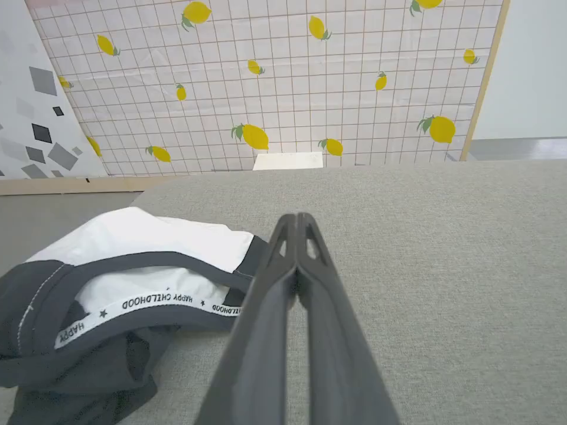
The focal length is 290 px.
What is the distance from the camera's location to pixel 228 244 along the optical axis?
27.4cm

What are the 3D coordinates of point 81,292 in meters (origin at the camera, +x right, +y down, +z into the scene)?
(-0.129, 0.051, 0.185)

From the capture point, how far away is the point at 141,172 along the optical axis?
3.476ft

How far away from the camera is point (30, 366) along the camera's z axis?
0.495ft

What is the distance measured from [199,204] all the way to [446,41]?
2.525ft

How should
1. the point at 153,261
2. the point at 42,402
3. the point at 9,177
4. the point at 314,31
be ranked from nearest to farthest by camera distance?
the point at 42,402, the point at 153,261, the point at 314,31, the point at 9,177

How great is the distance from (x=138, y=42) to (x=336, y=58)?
1.807 ft

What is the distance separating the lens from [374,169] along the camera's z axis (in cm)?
44.0

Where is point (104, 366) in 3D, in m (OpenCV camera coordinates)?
(-0.108, 0.093, 0.176)

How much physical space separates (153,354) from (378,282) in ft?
0.629

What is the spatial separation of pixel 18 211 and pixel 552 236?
1.534 metres

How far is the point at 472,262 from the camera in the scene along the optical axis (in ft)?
0.906

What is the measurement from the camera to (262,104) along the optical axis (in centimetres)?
87.3

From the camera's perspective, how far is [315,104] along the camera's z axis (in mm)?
866

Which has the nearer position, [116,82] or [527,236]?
[527,236]

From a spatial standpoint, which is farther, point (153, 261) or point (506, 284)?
point (506, 284)

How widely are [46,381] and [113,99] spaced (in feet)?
3.112

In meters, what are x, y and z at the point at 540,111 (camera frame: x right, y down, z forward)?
(0.935, -0.369, 1.015)

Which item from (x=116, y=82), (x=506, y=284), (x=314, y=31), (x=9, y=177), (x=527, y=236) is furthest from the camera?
(x=9, y=177)

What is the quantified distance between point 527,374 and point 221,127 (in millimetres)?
907

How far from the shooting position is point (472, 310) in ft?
0.787

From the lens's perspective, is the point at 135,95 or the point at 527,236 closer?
the point at 527,236

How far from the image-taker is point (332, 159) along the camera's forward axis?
0.971 metres
